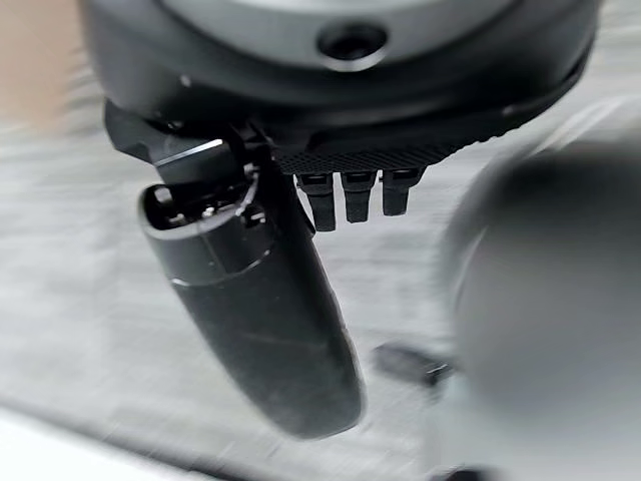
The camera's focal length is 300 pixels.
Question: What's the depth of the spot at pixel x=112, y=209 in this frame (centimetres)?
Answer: 83 cm.

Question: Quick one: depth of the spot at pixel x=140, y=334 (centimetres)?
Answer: 77 cm.

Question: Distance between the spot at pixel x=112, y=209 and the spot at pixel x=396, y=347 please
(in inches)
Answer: 32 in.

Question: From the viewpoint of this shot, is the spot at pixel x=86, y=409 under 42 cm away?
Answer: No.

